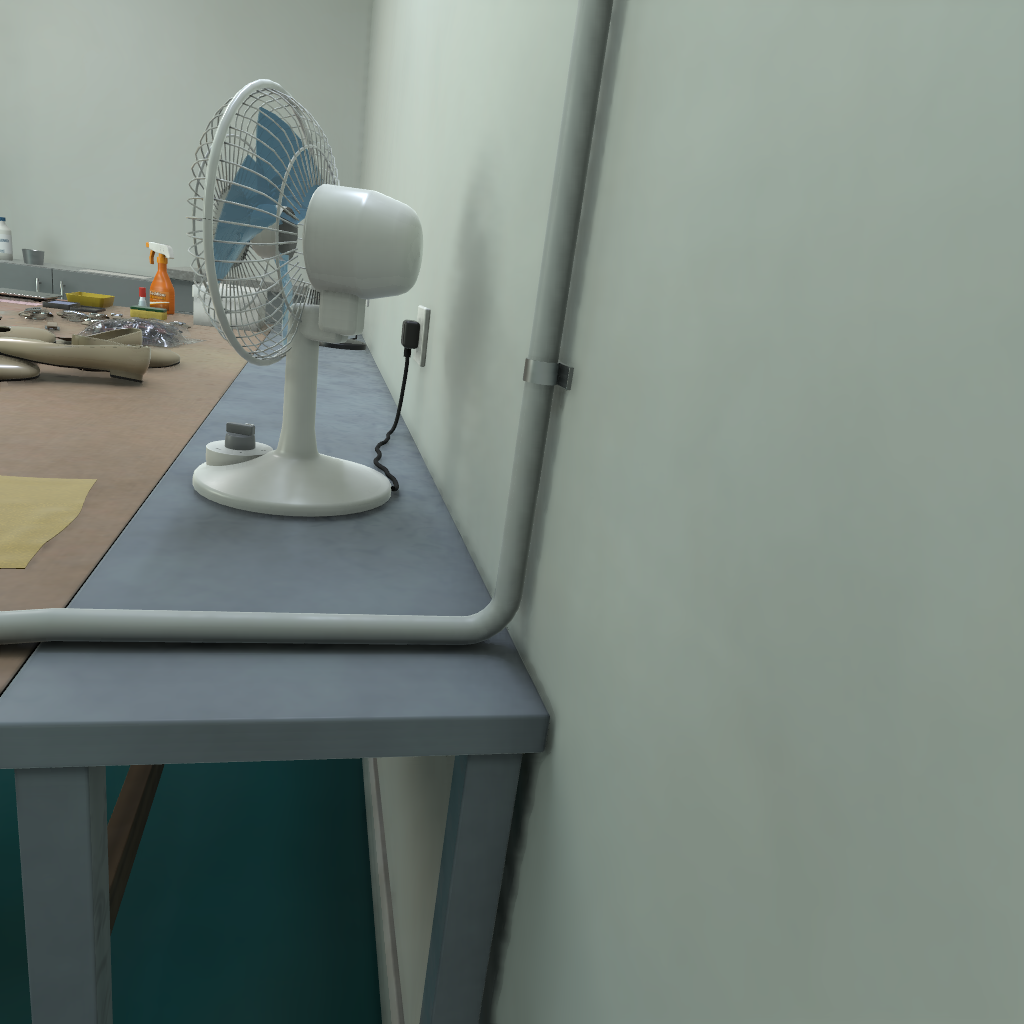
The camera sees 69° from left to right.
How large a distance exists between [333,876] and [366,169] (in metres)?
2.857

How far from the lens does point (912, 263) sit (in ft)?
0.653

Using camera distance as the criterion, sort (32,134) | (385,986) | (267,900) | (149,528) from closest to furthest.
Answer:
1. (149,528)
2. (385,986)
3. (267,900)
4. (32,134)

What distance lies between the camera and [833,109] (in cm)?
23.4

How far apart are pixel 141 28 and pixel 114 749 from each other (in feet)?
13.259

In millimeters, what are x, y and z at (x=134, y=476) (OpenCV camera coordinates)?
(-406, -38, 795)

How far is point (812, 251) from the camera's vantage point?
0.240 metres

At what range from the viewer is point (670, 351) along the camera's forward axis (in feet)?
1.093

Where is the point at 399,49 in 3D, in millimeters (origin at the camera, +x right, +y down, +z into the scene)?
(-284, -1169, 1868)

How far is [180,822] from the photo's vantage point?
133.4 cm

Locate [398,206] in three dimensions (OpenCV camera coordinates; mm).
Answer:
(-109, -293, 709)

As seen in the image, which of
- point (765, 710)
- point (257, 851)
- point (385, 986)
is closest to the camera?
point (765, 710)

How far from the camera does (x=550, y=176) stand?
0.530m

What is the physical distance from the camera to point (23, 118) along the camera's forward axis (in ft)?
11.018

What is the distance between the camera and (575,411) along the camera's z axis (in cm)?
45.0

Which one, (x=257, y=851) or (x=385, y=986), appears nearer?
(x=385, y=986)

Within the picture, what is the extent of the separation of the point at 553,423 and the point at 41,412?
2.768 feet

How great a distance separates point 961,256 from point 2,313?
2.314 metres

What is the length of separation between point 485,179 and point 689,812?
25.66 inches

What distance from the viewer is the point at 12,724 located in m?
0.378

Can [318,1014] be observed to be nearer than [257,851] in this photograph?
Yes

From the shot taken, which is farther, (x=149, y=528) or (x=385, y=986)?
(x=385, y=986)

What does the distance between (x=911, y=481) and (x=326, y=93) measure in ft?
13.445
